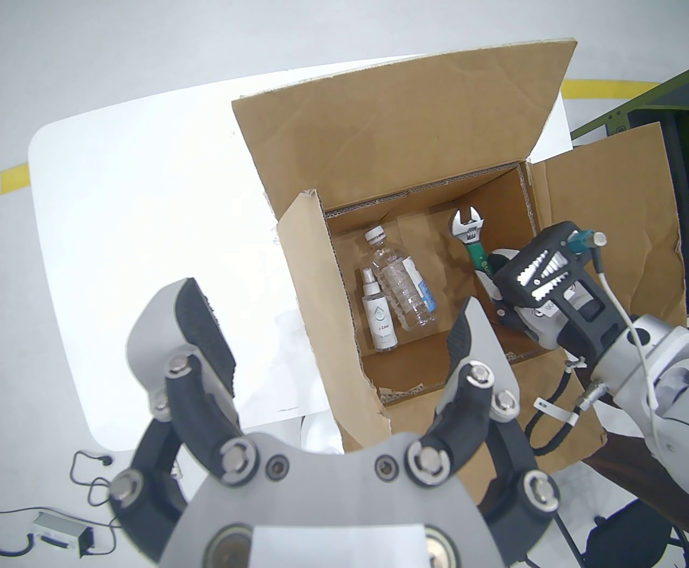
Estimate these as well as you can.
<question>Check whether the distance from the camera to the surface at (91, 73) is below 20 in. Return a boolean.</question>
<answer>false</answer>
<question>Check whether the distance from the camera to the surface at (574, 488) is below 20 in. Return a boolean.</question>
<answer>false</answer>
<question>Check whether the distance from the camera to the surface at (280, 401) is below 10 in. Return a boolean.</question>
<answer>false</answer>
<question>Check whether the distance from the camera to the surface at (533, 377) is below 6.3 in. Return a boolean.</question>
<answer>false</answer>
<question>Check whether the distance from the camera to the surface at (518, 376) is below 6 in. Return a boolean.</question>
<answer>false</answer>
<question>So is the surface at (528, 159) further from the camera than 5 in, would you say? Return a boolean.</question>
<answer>true</answer>
